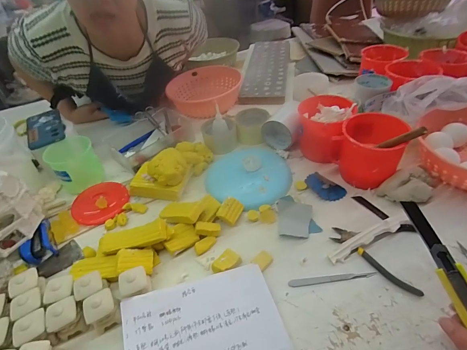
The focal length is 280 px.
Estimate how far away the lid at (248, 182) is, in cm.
62.5
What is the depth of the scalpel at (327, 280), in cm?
43.9
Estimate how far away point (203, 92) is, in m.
0.841
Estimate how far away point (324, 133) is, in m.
0.580
